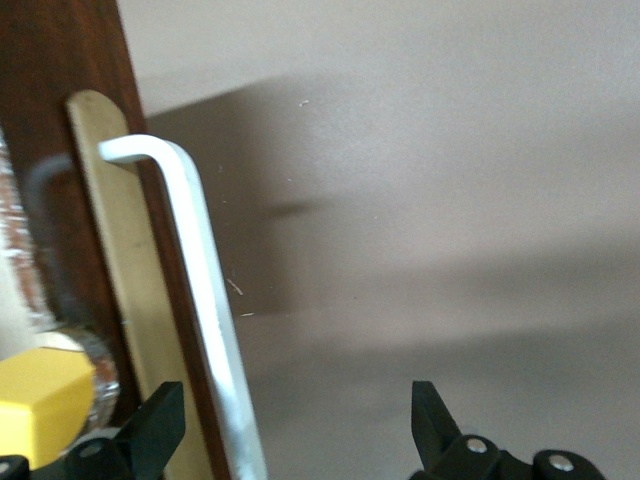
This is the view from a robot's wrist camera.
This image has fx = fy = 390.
If the picture were mirrored vertically, on which side of the handle near (238, 429) would the yellow block near (45, 382) show up, right or left? left
Suppose a bug flipped the camera feed horizontally. Would the handle near (238, 429) then show up to the left or right of the yellow block near (45, 382)? left
